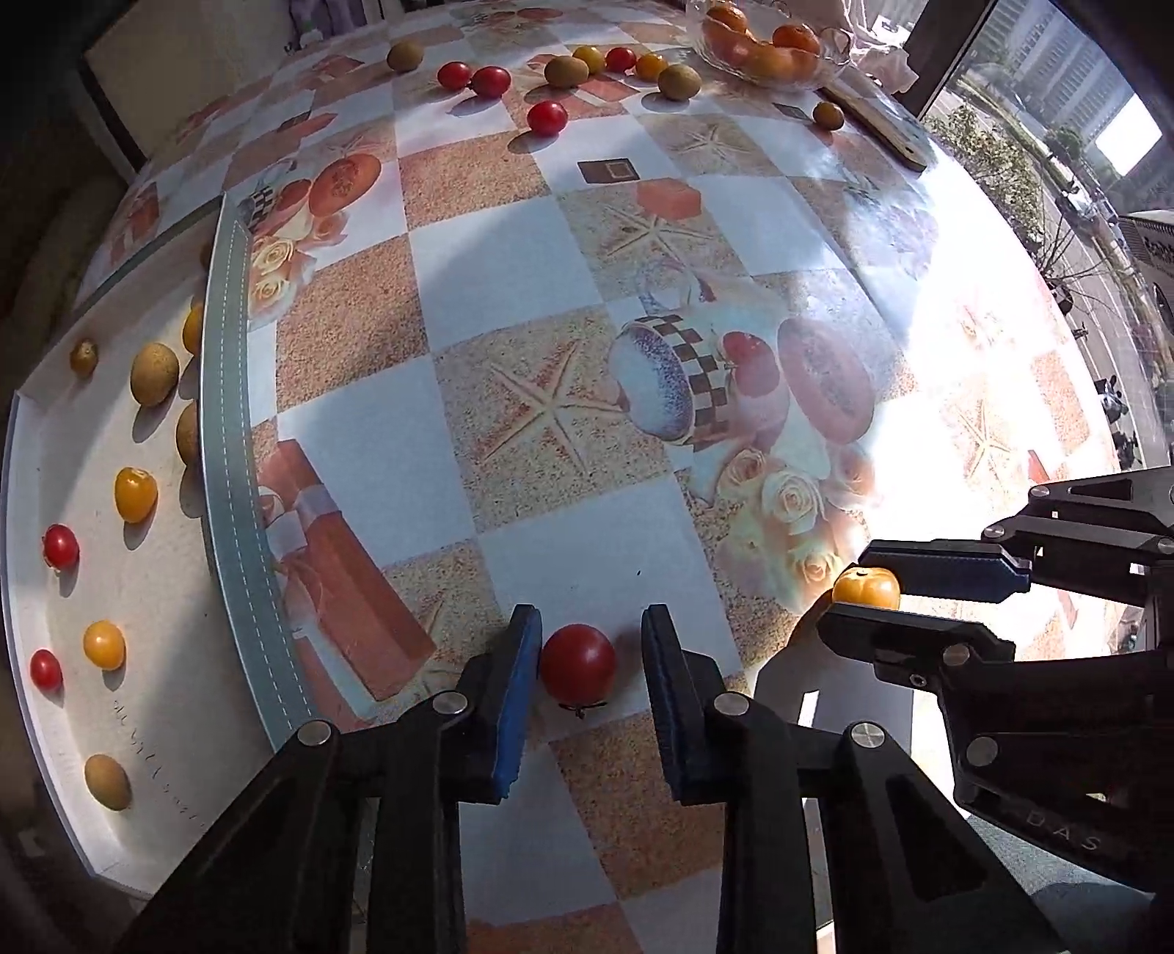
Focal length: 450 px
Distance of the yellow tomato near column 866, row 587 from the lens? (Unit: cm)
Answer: 11.3 centimetres.
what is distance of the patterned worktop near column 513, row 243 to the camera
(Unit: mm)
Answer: 153 millimetres.
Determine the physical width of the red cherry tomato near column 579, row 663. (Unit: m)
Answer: 0.021 metres.
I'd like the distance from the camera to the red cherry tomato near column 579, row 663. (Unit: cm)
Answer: 10.8 centimetres.
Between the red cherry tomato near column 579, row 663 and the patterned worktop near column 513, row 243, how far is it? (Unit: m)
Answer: 0.149 metres.
